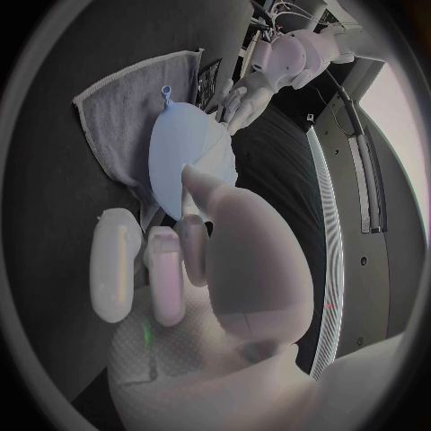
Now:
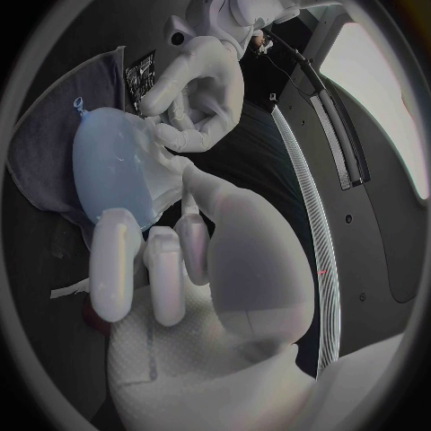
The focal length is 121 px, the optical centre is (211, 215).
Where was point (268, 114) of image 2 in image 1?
[304, 134]
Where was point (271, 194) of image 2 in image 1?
[295, 215]
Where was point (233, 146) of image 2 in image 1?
[266, 159]
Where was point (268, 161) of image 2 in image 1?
[297, 181]
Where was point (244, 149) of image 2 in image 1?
[277, 164]
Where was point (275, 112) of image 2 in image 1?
[310, 133]
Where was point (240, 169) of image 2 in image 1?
[270, 183]
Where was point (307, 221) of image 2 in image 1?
[324, 251]
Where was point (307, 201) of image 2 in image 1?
[327, 231]
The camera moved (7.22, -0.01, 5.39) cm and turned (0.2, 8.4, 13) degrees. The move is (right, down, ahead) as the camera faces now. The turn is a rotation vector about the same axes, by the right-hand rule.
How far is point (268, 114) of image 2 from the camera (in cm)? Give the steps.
In image 1: (304, 134)
Lens distortion: too large to triangulate
Estimated depth ≈ 203.2 cm
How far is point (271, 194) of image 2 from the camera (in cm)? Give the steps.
In image 1: (295, 215)
Lens distortion: too large to triangulate
Estimated depth ≈ 117.0 cm
